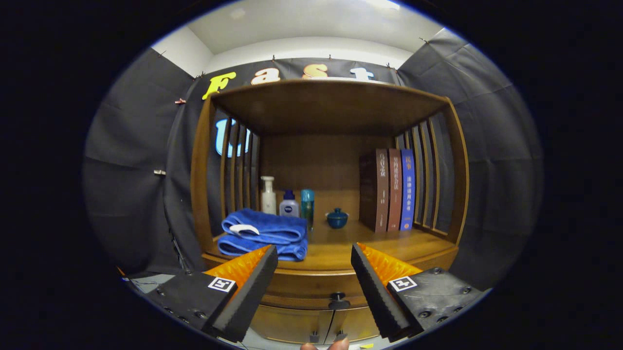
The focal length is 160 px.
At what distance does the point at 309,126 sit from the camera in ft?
1.599

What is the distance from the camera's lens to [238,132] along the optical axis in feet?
1.306

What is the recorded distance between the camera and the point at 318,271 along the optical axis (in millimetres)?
231

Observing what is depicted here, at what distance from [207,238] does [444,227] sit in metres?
1.082

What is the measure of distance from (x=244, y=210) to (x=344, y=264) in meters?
0.264

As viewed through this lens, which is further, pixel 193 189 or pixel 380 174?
pixel 380 174

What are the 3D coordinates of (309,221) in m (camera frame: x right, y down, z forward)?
(-0.016, 0.135, 0.450)

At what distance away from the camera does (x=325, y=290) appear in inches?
8.52

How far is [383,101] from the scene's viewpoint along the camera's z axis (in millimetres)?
294

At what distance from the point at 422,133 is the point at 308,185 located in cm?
43.9

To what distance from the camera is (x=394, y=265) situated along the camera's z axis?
0.090 meters

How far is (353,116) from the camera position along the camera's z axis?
0.402 meters

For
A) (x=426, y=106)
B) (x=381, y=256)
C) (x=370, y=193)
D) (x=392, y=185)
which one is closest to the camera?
(x=381, y=256)

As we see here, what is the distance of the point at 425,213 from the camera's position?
369mm

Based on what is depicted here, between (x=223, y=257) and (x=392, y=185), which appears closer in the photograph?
(x=223, y=257)

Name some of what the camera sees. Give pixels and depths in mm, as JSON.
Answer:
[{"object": "closed drawer", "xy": [311, 287], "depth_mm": 218}, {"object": "wooden cabinet", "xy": [201, 193], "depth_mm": 251}, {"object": "countertop", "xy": [340, 248], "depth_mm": 329}]

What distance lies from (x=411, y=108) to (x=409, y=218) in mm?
349

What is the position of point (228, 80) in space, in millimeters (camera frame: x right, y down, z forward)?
(-732, -980, 922)
